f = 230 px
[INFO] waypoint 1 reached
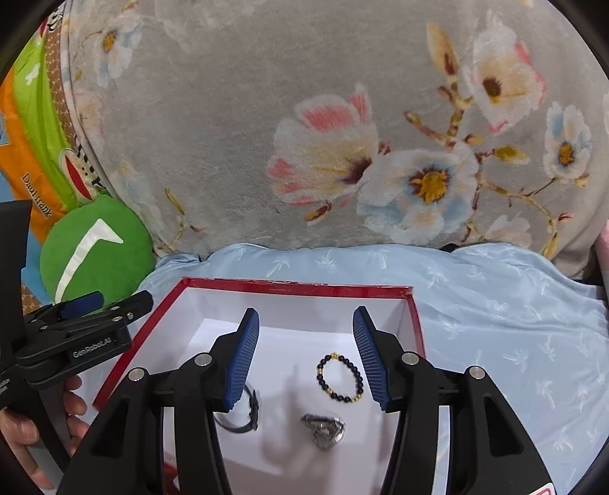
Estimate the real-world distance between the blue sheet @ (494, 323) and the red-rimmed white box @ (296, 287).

Roughly 30.6 centimetres

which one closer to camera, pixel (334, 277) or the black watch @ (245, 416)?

The black watch @ (245, 416)

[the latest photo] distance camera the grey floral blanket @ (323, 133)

Roughly 30.0 centimetres

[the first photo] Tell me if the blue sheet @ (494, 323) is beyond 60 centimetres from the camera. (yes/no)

No

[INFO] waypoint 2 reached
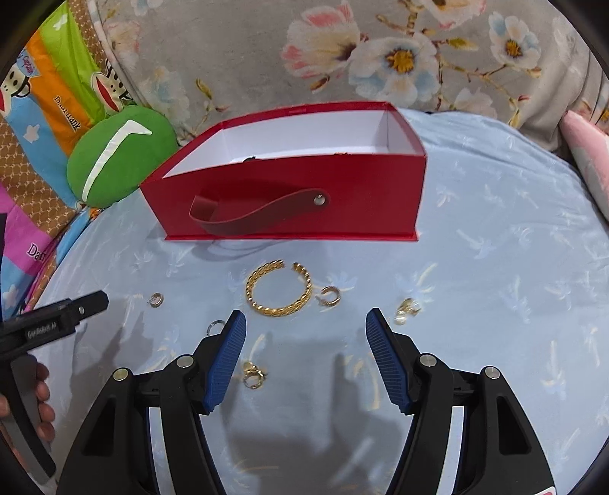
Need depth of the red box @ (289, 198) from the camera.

Roughly 20.8 centimetres

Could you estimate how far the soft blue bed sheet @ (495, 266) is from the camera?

Roughly 18.1 centimetres

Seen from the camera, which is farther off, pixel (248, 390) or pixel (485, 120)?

Pixel (485, 120)

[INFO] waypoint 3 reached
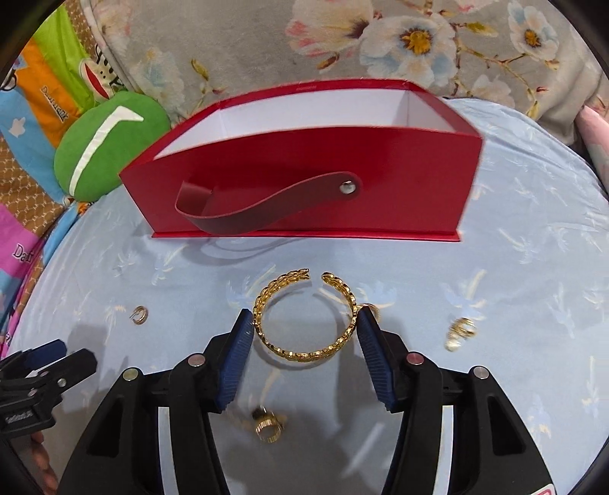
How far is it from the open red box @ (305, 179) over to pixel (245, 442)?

Roughly 17.3 centimetres

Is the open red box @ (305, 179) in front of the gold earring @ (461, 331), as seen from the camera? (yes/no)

No

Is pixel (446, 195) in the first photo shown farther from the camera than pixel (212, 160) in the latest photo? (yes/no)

Yes

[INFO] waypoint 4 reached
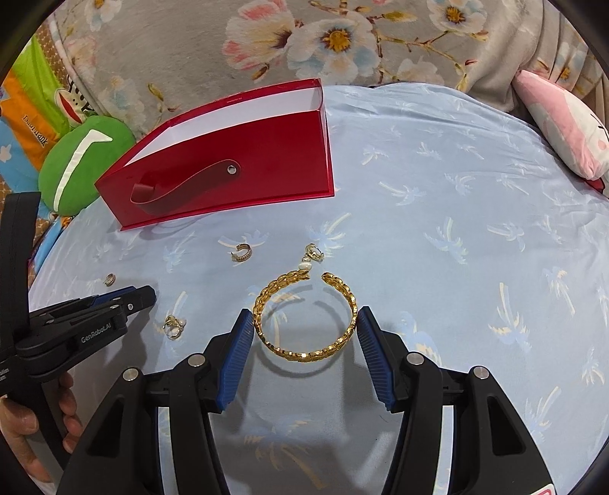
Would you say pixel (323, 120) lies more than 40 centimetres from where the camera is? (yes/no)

No

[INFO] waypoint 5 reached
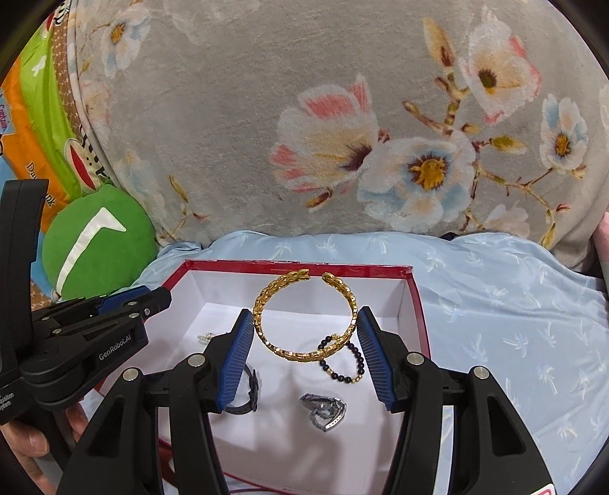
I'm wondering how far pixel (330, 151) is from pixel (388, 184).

Roughly 11.1 centimetres

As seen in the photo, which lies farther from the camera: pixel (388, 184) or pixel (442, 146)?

Pixel (388, 184)

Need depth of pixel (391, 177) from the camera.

Roughly 35.5 centimetres

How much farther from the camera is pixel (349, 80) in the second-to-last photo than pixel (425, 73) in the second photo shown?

9.6 centimetres

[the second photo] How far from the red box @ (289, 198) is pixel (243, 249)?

Roughly 8.4 centimetres

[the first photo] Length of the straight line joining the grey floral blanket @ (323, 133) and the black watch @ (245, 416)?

Roughly 38.2 centimetres

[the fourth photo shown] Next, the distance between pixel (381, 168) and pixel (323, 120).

Roughly 10.3 centimetres

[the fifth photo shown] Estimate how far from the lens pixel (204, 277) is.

Roughly 34.4 centimetres

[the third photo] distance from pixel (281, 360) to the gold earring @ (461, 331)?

Roughly 11.5 centimetres

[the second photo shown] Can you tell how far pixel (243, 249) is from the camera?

Roughly 25.4 centimetres

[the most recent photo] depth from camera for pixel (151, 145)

Roughly 36.1 centimetres

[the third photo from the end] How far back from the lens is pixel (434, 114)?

Roughly 19.5 centimetres

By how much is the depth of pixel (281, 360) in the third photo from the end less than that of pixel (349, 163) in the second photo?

4.7 centimetres

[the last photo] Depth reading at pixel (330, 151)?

Roughly 34.1 centimetres

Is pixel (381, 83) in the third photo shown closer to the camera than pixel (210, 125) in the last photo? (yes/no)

Yes

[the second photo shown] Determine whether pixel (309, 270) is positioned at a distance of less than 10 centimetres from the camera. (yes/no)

No

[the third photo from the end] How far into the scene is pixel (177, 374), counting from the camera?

Roughly 6.4 centimetres

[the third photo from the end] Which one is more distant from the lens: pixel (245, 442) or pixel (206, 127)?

Pixel (206, 127)

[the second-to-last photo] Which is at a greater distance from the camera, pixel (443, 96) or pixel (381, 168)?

Pixel (443, 96)

